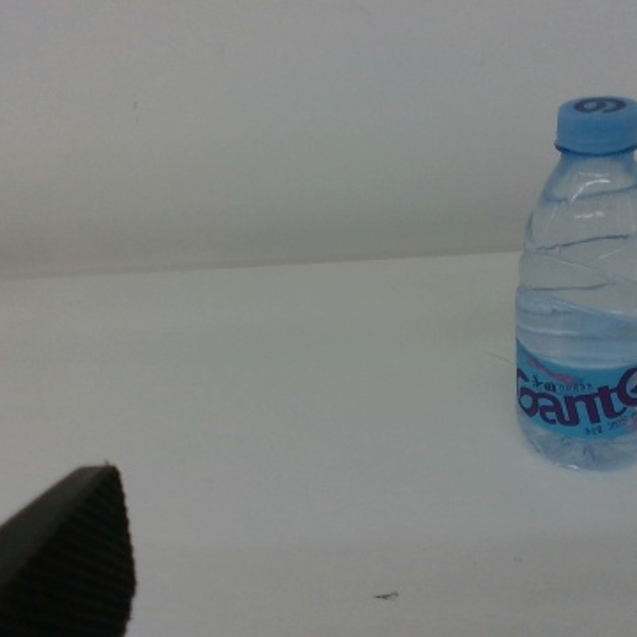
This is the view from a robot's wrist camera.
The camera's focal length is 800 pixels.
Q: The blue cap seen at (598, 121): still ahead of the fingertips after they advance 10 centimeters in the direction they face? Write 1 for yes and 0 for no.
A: 1
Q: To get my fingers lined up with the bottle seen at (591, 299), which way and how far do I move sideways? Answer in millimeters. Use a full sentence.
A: With respect to the gripper tips, the lateral displacement of the bottle seen at (591, 299) is 89 millimeters to the right.
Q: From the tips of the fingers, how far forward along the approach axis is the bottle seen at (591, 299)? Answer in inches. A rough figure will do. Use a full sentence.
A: Depth-wise, along the approach, the bottle seen at (591, 299) lies in front of the fingers by 8 inches.
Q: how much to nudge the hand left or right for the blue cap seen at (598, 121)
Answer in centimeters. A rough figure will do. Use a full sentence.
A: The side-to-side move that centers the gripper on the blue cap seen at (598, 121) is 8 centimeters to the right.
